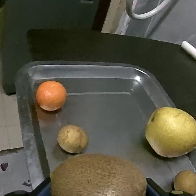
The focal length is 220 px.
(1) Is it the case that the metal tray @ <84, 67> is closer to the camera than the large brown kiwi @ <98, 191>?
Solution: no
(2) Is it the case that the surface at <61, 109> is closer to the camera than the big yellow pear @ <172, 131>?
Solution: no
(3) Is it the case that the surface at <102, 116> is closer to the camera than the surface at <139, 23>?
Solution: yes
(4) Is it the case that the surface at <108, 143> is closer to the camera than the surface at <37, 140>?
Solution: no
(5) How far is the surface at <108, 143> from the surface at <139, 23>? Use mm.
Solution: 638 mm
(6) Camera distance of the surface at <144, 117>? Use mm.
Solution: 277 mm
